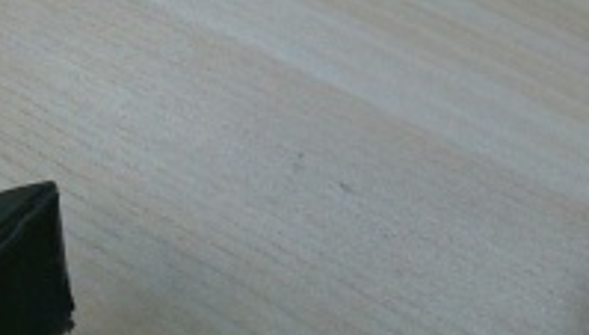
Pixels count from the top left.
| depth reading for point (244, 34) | 5.2 inches |
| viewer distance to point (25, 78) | 5.1 inches |
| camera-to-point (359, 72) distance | 5.0 inches |
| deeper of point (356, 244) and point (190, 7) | point (190, 7) |
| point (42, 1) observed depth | 5.5 inches |
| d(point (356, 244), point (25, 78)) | 2.9 inches |
